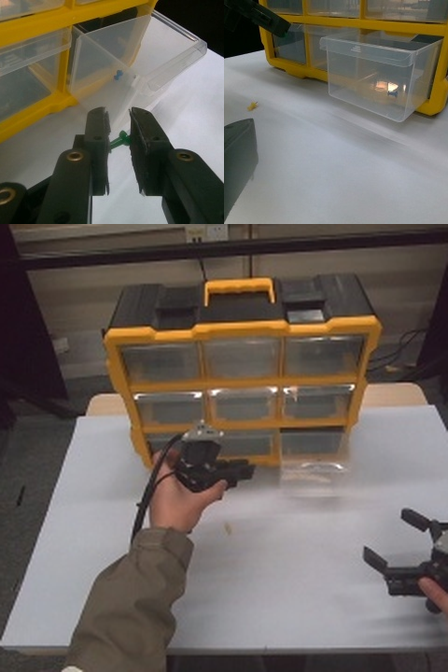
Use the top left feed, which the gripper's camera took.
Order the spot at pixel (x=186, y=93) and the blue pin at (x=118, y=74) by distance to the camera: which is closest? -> The blue pin at (x=118, y=74), I think.
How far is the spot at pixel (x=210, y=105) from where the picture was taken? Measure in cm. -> 32.8 cm, roughly.
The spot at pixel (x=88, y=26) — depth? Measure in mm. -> Depth: 190 mm.
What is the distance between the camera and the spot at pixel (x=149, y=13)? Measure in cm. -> Its depth is about 24.1 cm.
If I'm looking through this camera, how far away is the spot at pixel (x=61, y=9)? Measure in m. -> Depth: 0.154 m.
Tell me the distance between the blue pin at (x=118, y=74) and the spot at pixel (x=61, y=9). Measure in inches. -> Roughly 2.6 in in a straight line.
